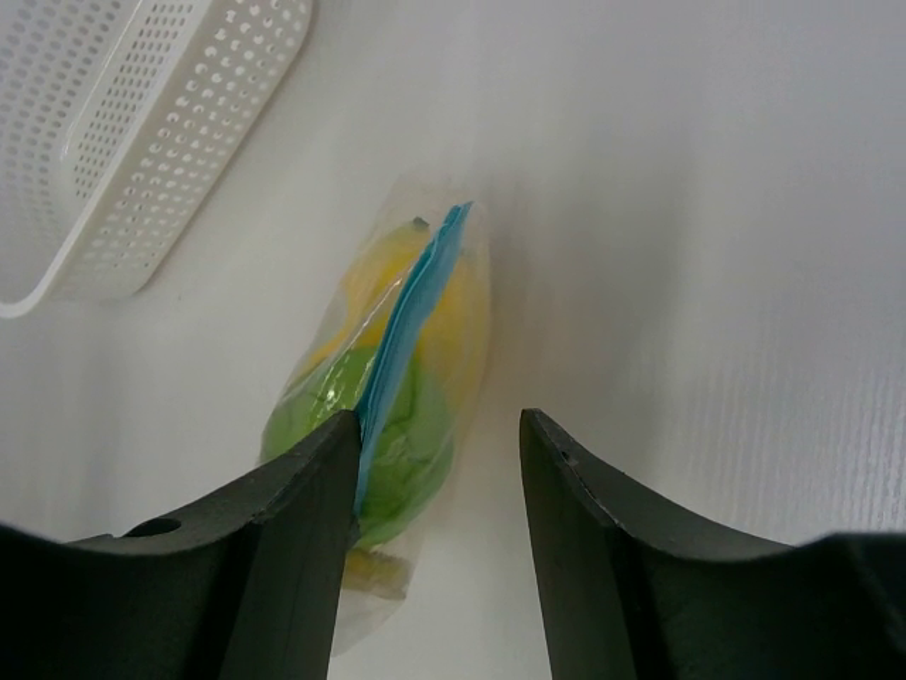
Query: How far is the green fruit from my fingertips? (Unit: centimetres)
Result: I'd put it at 5.0 centimetres.
